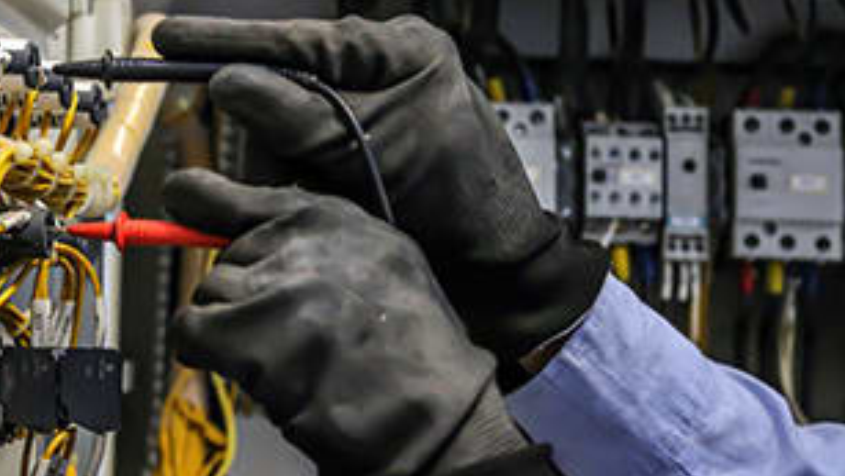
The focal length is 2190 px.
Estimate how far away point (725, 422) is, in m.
0.977
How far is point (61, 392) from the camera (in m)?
0.807
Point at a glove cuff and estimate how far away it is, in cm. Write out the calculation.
Position in the image: (529, 298)
Edges: (469, 334), (604, 257)
Size in the image = √((604 − 469)² + (334 − 257)²) = 155 px
Actual size ≈ 6.6 cm
Distance from the camera = focal length × actual size / size in the image = 2190 × 6.6 / 155 = 93.3 cm
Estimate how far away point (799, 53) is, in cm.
137.6
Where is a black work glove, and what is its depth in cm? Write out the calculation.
Position in the image: (414, 160)
Edges: (177, 17), (584, 309)
Size in the image = √((584 − 177)² + (309 − 17)²) = 501 px
Actual size ≈ 19.8 cm
Distance from the camera = focal length × actual size / size in the image = 2190 × 19.8 / 501 = 86.6 cm
